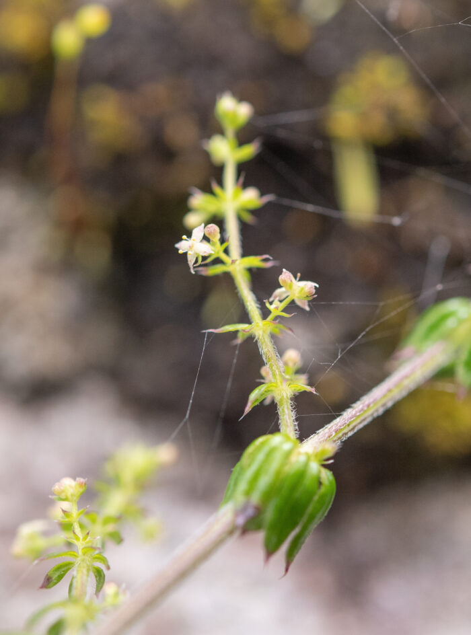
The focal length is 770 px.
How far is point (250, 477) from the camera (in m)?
0.051
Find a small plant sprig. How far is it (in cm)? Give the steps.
Position in the image: (239, 265)
Edges: (218, 101), (288, 434)
Apparent span = √((288 - 218)² + (434 - 101)²) = 340 px
Real span ≈ 2.7 cm
Depth = focal length · real span / apparent span = 770 · 2.7 / 340 = 6.1 cm
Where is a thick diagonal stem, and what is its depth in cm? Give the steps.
Position in the image: (384, 395)
Edges: (306, 451), (453, 346)
Apparent span = √((453 - 306)² + (451 - 346)²) = 181 px
Real span ≈ 1.5 cm
Depth = focal length · real span / apparent span = 770 · 1.5 / 181 = 6.4 cm
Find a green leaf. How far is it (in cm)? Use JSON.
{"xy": [313, 514], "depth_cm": 5.3}
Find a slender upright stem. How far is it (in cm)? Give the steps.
Position in the image: (252, 303)
Edges: (228, 130), (290, 434)
Apparent span = √((290 - 228)² + (434 - 130)²) = 310 px
Real span ≈ 2.3 cm
Depth = focal length · real span / apparent span = 770 · 2.3 / 310 = 5.7 cm
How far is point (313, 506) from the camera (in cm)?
5.3
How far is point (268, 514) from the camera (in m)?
0.051
